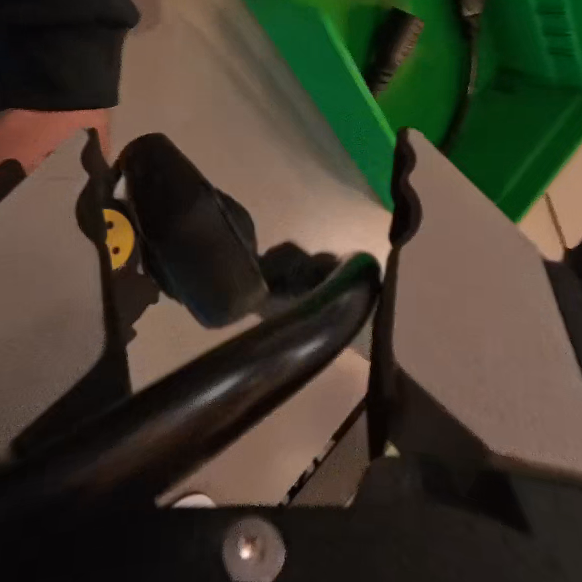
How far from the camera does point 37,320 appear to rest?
0.254 ft

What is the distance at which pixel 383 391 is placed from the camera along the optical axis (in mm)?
83

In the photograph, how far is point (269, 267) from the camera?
0.677ft

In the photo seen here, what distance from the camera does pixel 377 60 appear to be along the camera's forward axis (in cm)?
39.7

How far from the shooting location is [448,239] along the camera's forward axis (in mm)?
97

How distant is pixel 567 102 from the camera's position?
481 mm

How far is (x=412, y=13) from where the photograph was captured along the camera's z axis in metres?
0.414

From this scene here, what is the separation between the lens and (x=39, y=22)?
209 millimetres

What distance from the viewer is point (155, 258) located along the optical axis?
0.481 feet

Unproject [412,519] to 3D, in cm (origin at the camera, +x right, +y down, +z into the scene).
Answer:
(1.1, 2.1, 5.9)
